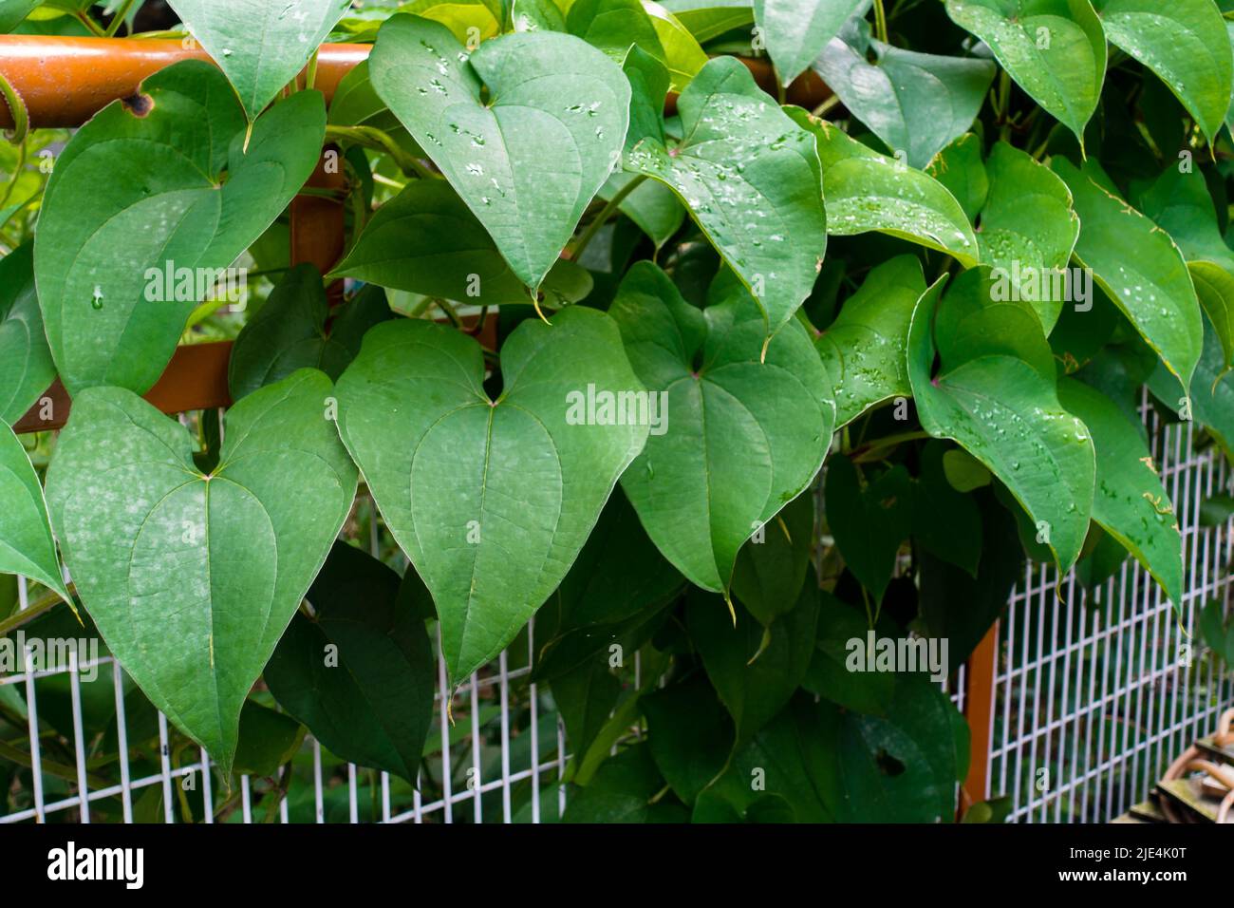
In the depth comparison of the green heart-shaped leaf @ column 198, row 540 and the thin green stalk @ column 382, row 146, the closer one is the green heart-shaped leaf.
The green heart-shaped leaf @ column 198, row 540 is roughly 5 inches across.
